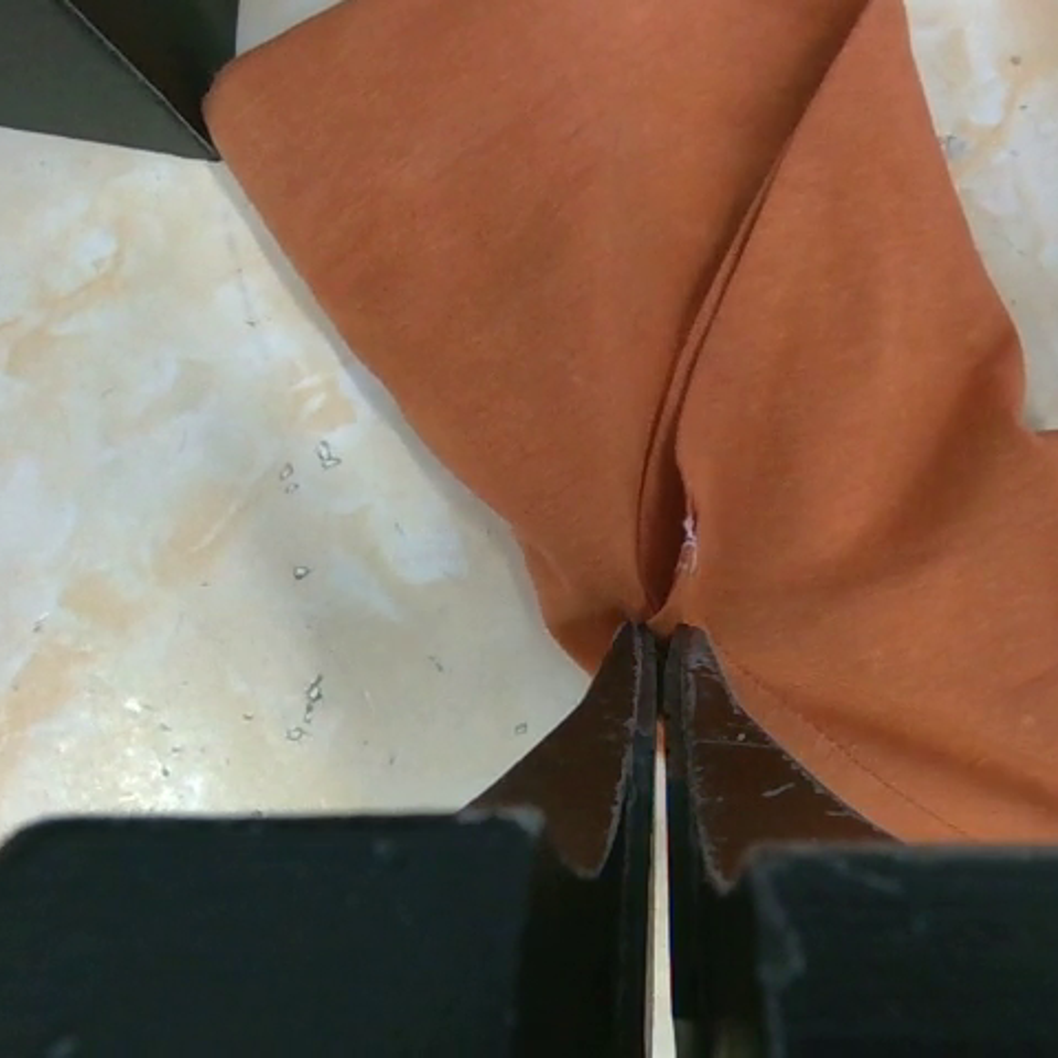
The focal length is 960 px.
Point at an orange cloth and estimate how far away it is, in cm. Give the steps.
Location: (605, 199)
Opposite edges: (535, 578), (1012, 331)
Size in pixels = √((1012 - 535)² + (578 - 331)²) = 537 px
True size ≈ 8.9 cm
Depth = focal length · true size / size in pixels = 960 · 8.9 / 537 = 15.9 cm
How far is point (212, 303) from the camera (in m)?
0.147
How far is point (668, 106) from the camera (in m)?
0.151
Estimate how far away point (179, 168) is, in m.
0.145
